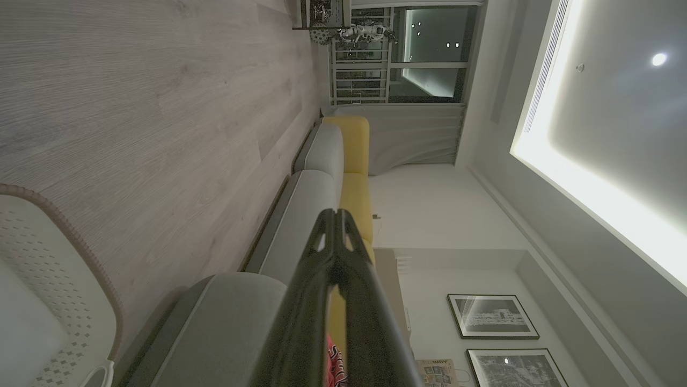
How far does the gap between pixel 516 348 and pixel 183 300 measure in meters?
2.53

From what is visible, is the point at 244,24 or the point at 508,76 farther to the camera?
the point at 508,76

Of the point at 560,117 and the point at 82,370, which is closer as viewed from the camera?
the point at 82,370

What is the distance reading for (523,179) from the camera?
10.456 ft

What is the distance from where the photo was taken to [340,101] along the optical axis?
411.9cm

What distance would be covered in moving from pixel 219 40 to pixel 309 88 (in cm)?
207.6

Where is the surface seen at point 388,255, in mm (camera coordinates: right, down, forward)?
(459, 689, 2533)

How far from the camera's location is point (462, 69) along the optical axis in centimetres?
403.8

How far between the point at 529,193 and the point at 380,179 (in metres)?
1.87

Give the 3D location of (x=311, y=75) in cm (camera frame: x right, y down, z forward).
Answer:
(-34.0, -126.5, 303.2)

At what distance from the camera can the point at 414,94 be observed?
4190mm

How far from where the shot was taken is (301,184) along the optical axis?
1.77 metres

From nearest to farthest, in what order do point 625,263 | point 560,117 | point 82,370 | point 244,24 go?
point 82,370 → point 244,24 → point 625,263 → point 560,117

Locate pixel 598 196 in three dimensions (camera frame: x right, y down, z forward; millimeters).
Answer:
(2383, 112, 2317)

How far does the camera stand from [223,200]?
1.01 m

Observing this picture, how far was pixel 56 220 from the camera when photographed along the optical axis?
0.29 metres

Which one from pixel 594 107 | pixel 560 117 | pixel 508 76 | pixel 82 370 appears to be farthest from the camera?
pixel 508 76

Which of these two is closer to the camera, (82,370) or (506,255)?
(82,370)

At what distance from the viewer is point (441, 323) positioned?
7.349 ft

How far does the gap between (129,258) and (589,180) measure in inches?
134.53

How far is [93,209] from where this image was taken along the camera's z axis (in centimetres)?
49.4

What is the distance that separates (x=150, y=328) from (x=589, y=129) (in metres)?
3.58

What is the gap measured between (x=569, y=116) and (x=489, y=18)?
1.70 meters
